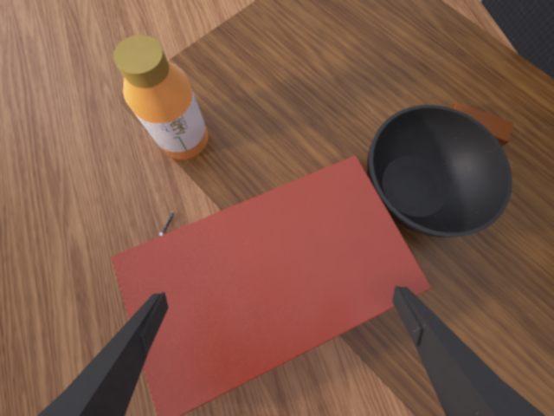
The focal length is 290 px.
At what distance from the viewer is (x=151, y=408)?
21.3cm

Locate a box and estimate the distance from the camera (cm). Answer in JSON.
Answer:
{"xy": [265, 282], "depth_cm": 19.7}

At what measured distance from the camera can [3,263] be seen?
24.0 cm

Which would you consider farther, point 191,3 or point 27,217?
point 191,3

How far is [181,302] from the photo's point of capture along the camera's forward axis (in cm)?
19.2

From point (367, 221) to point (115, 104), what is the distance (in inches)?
10.31

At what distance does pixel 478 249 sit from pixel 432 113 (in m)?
0.124

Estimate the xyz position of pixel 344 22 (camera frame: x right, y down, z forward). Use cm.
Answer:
(7.5, -20.6, 32.2)

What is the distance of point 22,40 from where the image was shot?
304mm

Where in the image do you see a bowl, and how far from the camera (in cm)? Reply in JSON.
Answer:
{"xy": [439, 172], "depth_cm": 26.9}

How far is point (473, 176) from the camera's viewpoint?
0.823 ft

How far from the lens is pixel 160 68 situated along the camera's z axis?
0.183m

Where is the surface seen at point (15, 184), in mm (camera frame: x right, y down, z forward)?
(-234, -21, 259)

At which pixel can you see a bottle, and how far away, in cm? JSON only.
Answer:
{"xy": [161, 97], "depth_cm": 19.6}

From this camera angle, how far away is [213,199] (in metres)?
0.260

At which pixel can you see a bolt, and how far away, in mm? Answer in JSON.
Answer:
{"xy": [167, 224], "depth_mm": 249}

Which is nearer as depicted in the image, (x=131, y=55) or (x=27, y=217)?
(x=131, y=55)

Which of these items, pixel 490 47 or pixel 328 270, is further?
pixel 490 47

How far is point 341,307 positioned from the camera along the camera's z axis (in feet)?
0.635

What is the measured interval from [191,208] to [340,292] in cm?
14.5

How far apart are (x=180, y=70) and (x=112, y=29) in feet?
0.574
